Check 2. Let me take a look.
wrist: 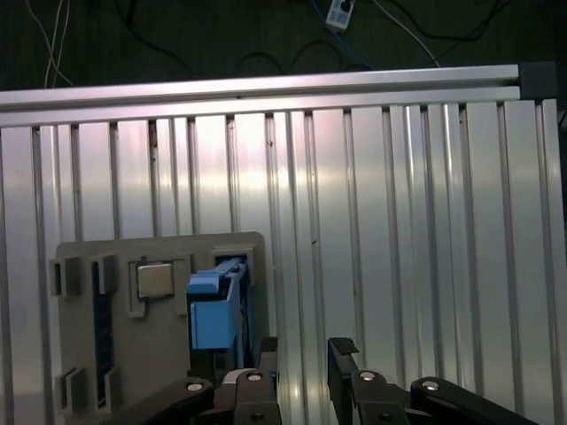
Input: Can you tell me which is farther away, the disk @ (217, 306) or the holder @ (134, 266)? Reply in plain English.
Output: The holder, by depth.
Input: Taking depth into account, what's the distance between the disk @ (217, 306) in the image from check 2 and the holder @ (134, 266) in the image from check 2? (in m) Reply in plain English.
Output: About 0.177 m.
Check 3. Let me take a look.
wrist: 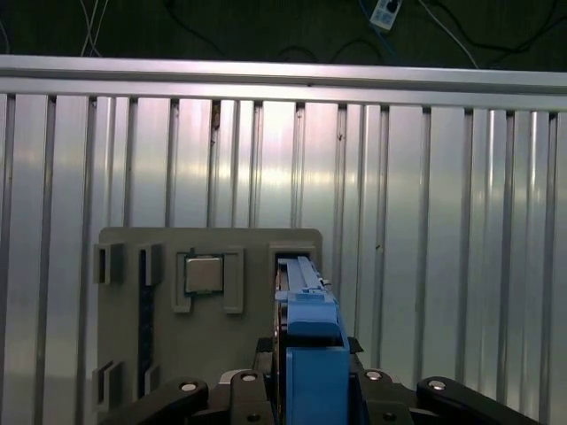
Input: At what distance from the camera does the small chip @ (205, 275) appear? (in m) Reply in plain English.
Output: Estimated at 0.314 m.
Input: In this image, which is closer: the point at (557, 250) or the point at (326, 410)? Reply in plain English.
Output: Going with the point at (326, 410).
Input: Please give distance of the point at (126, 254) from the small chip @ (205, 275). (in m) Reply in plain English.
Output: My estimate is 0.077 m.
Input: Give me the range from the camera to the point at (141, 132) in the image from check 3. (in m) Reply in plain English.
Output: 0.334 m from the camera.
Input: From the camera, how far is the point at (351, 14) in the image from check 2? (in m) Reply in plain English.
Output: The camera is 1.207 m from the point at (351, 14) in the image from check 2.
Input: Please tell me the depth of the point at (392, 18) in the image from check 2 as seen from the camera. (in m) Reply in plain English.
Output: I'd say 1.216 m.
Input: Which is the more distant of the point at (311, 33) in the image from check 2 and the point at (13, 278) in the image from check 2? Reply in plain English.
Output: Probably the point at (311, 33) in the image from check 2.
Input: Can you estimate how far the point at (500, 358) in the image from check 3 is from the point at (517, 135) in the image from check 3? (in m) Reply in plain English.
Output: roughly 0.212 m
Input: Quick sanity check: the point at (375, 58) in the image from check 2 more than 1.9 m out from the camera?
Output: No
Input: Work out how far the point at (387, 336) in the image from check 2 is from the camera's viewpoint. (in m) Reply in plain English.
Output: It's 0.356 m away.
